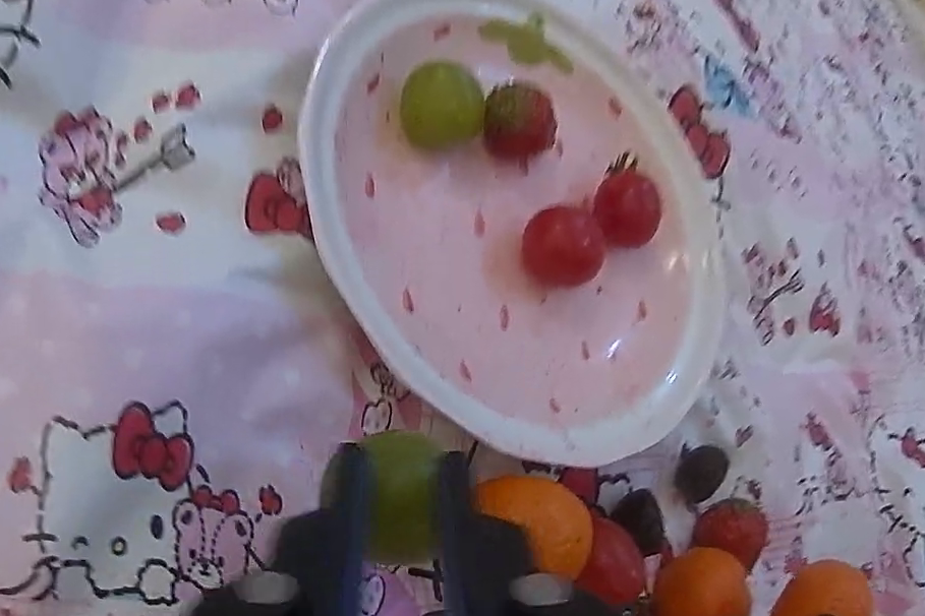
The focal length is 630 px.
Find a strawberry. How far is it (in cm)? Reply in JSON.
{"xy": [520, 120], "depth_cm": 22.7}
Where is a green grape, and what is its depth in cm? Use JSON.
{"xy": [442, 105], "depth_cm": 21.4}
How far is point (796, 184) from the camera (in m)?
0.326
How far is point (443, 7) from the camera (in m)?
0.230
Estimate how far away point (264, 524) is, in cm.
16.1
